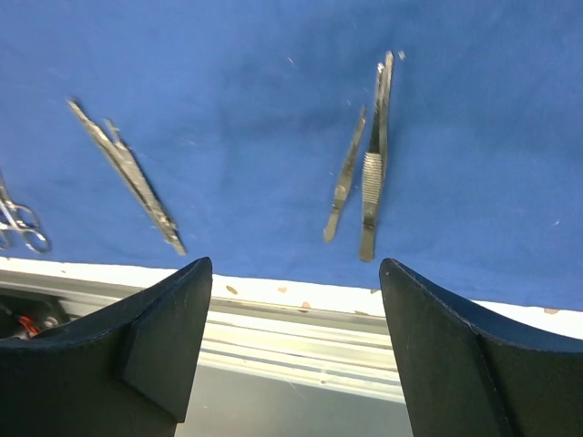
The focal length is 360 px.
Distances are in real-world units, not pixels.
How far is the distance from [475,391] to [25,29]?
31.3 cm

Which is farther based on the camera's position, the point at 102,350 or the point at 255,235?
the point at 255,235

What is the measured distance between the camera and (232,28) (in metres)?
0.192

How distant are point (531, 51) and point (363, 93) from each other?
79 millimetres

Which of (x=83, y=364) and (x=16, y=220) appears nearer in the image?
(x=83, y=364)

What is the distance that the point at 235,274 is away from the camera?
0.307 m

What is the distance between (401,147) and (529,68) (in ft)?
0.228

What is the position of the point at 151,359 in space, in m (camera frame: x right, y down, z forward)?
(-0.037, 0.034, 0.089)

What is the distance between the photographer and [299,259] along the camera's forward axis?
0.277m

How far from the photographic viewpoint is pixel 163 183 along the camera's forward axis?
0.890 ft

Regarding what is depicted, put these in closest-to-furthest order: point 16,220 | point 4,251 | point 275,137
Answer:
point 275,137 < point 16,220 < point 4,251

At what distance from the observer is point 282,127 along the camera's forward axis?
8.58 inches

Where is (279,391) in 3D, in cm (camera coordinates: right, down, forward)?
(-2.1, 18.4, 39.2)

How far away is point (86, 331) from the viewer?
7.4 centimetres

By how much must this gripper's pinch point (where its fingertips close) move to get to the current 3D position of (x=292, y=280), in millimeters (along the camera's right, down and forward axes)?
(-3, 28, 142)

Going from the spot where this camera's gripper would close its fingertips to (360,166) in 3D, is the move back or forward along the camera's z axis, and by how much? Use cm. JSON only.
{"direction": "forward", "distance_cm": 7.1}

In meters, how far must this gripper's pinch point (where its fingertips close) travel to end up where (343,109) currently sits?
0.101

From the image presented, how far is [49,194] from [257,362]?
0.255m

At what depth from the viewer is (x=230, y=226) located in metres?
0.277

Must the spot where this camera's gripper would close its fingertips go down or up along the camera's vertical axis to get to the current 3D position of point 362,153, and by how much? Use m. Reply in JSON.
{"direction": "up", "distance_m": 0.060}

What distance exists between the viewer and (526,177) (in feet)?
0.633

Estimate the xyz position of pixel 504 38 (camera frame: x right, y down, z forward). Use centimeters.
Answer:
(9.4, -8.5, 16.2)

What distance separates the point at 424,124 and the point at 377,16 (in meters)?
0.060

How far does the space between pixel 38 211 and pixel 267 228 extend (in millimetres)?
234

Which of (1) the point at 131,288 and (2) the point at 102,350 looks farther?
(1) the point at 131,288

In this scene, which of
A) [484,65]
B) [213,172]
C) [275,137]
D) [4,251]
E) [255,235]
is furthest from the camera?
[4,251]

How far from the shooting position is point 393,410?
13.76 inches
